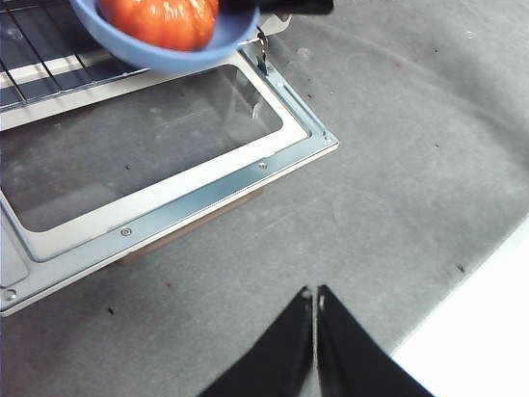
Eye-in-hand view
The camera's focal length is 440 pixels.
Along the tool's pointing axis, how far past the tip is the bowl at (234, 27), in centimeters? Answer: The forward offset of the bowl at (234, 27) from the gripper's fingertips along the gripper's pointing direction is 26.7 centimeters.
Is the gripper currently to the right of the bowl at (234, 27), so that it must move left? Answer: Yes.
